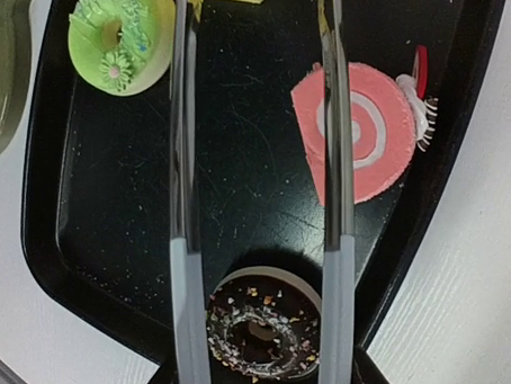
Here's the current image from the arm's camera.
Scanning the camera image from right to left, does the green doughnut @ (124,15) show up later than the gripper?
yes
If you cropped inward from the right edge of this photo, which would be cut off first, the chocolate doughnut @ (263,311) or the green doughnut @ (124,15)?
the chocolate doughnut
